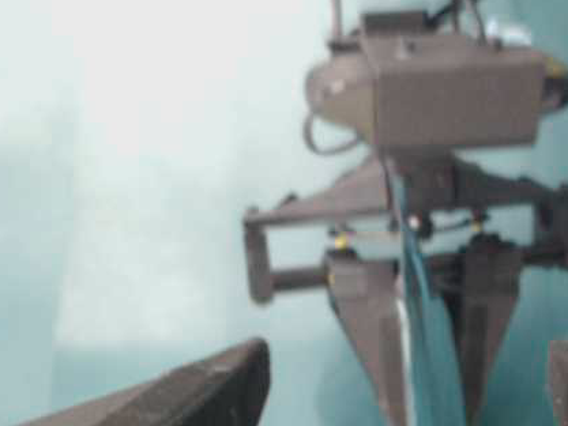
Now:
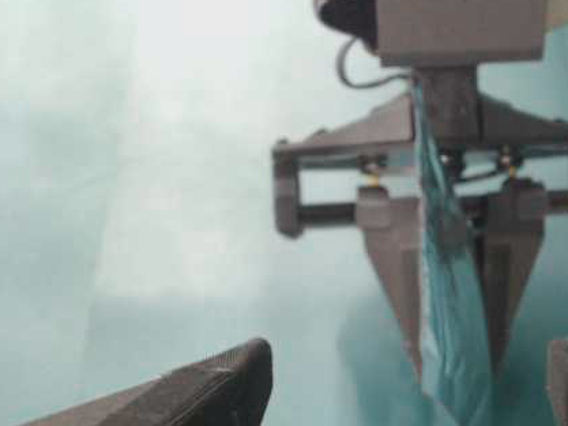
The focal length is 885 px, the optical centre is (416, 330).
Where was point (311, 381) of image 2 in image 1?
out of view
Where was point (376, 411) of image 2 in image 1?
out of view
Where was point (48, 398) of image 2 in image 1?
out of view
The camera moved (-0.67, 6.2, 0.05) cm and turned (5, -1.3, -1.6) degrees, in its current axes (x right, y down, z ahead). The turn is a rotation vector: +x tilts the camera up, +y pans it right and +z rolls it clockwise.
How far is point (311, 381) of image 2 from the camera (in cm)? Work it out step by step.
In image 1: out of view, so can't triangulate
Depth by eye: about 43.1 cm
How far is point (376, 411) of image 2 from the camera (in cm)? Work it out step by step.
In image 1: out of view, so can't triangulate
Depth by eye: about 42.4 cm
